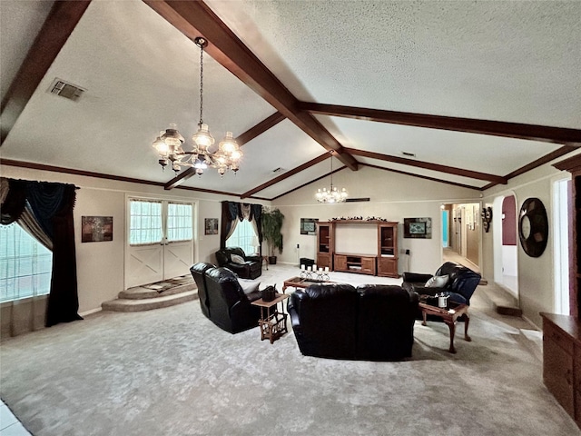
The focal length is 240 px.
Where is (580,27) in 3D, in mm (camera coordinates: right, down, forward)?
(1642, -1077, 1371)

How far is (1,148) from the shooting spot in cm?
360

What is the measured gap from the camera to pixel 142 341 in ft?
11.9

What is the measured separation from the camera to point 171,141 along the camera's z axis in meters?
2.26

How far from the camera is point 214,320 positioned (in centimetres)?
429

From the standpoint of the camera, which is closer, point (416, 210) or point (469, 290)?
point (469, 290)

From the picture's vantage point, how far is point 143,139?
4.14 metres

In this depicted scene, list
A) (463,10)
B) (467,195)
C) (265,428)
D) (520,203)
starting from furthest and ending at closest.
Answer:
(467,195) → (520,203) → (265,428) → (463,10)

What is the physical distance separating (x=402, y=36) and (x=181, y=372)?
12.9ft

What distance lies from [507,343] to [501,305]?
1.44 meters

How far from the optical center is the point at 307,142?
5.74 meters

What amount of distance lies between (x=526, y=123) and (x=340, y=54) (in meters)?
2.27

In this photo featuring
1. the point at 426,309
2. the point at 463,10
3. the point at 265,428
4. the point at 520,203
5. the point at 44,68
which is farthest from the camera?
the point at 520,203

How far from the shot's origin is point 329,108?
3676 millimetres

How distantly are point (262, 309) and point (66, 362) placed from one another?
8.36 ft

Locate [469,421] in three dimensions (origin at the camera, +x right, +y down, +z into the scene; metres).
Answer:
(1.54, 1.76, 2.09)

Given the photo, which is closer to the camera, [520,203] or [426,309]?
[426,309]

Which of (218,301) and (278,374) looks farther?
(218,301)

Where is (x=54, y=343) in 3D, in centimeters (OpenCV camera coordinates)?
(-348, 186, 358)

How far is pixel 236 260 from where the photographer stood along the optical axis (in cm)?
745

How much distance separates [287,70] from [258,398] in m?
3.59

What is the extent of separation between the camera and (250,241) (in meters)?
9.29

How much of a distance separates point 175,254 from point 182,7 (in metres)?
5.85
